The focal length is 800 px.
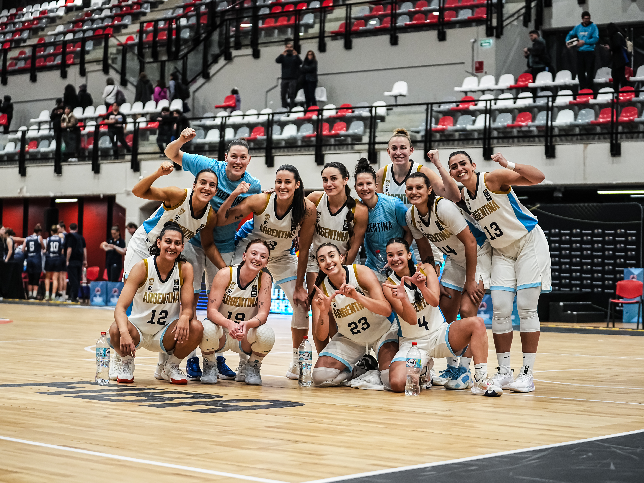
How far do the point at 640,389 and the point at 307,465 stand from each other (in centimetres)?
403

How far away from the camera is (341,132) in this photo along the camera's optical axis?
1680 centimetres

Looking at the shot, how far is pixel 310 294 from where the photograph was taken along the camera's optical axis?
669 centimetres

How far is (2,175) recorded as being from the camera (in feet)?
73.5

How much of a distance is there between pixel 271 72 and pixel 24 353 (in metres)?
14.8

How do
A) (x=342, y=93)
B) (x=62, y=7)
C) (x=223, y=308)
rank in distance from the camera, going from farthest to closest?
(x=62, y=7) → (x=342, y=93) → (x=223, y=308)

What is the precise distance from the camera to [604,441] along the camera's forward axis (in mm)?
3930

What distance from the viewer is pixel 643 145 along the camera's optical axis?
1437 cm

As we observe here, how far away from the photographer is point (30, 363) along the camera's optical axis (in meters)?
7.51

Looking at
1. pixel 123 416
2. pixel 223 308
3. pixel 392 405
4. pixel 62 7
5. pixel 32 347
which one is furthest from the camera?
pixel 62 7

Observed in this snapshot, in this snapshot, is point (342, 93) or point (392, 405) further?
point (342, 93)

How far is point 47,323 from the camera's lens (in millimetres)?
12879

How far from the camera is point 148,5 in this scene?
87.3 ft

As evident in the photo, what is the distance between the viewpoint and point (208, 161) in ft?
22.0

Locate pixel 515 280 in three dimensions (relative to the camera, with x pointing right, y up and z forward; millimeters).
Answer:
(1522, -308, 6300)

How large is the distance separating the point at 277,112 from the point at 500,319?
12733 millimetres

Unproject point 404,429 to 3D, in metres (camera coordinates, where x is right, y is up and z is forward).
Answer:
(0.44, -1.01, 4.32)

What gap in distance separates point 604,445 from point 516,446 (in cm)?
42

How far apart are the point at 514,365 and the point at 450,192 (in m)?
2.38

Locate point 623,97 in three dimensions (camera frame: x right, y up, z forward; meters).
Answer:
(5.47, 2.62, 14.56)

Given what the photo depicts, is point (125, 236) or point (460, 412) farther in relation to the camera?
point (125, 236)

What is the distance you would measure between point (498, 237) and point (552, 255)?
10.1 metres

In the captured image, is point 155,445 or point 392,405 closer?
point 155,445
